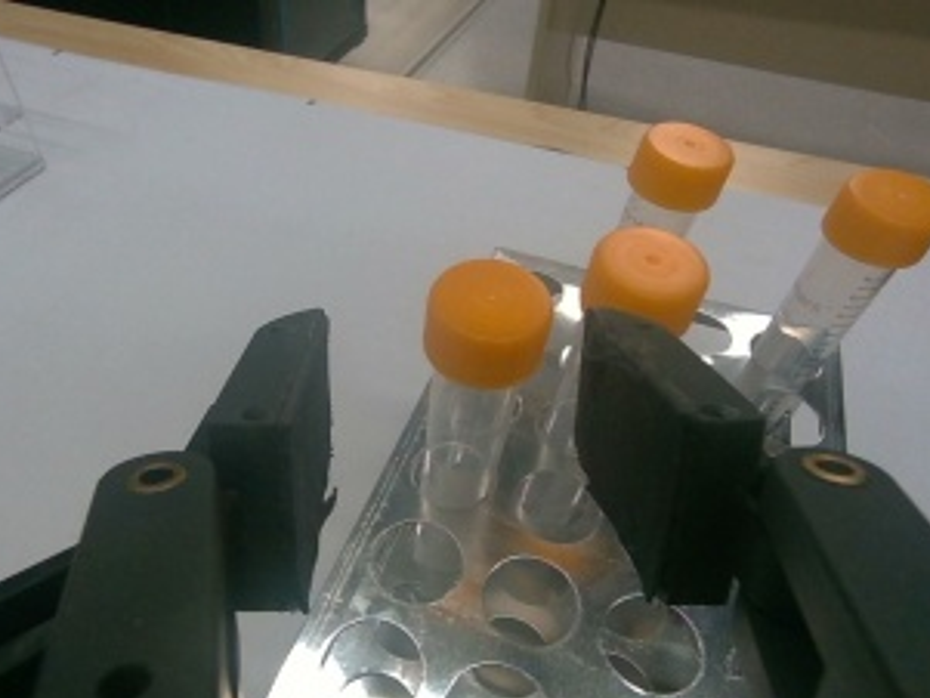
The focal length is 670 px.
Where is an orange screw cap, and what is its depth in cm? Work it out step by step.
Pixel: (647, 276)
Opposite edges: (591, 259), (703, 293)
Span in pixels = √((703 − 591)² + (293 − 259)²) = 117 px
Actual span ≈ 2.0 cm
Depth = focal length × actual span ÷ span in pixels = 670 × 2.0 ÷ 117 = 11.5 cm
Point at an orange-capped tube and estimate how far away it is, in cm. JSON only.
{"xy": [486, 304], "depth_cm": 10.8}
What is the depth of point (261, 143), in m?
0.392
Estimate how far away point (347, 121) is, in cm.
41.2
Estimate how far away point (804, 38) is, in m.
1.254
